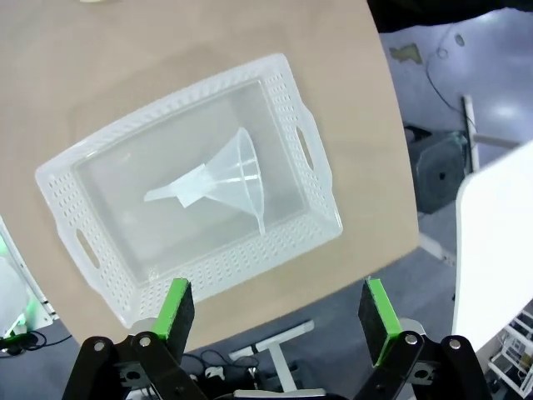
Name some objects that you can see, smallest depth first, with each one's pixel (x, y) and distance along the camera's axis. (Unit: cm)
- white plastic basket: [129, 250]; 36.8 cm
- clear plastic funnel: [232, 177]; 37.8 cm

